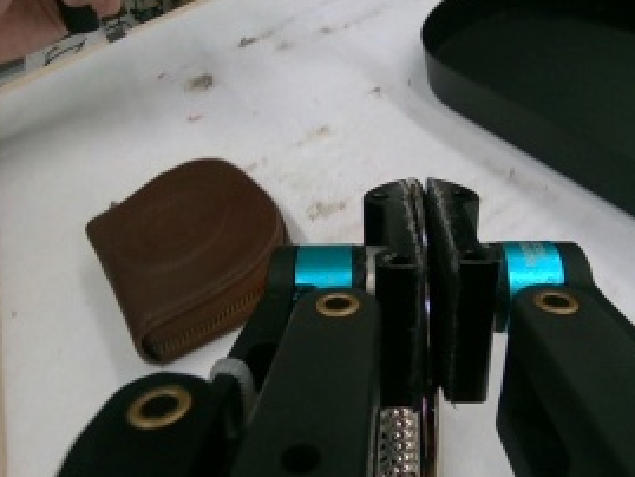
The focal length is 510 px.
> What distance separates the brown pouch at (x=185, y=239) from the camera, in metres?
0.241 metres.
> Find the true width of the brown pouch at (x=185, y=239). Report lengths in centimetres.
8.0 centimetres.
